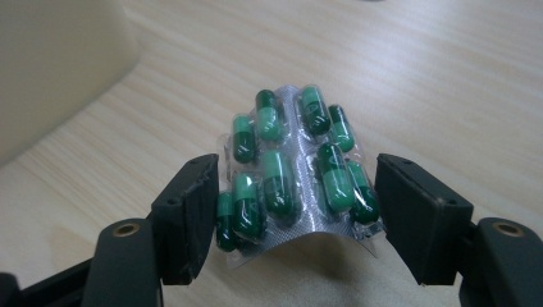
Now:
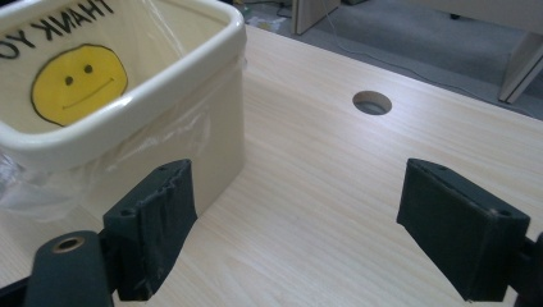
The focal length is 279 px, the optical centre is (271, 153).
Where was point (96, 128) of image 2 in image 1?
out of view
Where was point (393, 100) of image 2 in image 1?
out of view
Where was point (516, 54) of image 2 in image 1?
out of view
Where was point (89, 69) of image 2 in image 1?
out of view
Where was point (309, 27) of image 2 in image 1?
out of view
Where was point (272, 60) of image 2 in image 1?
out of view
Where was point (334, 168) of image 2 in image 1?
[293, 74]
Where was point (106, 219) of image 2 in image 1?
on the gripper
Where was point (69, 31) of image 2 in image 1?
out of view
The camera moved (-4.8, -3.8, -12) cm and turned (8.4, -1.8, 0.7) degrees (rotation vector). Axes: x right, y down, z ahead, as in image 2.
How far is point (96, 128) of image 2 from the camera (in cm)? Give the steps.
Match in image 1: out of view, so can't triangulate
Depth ≈ 12.6 cm
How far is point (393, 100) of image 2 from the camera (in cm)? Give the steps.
Match in image 1: out of view, so can't triangulate
Depth ≈ 36.2 cm
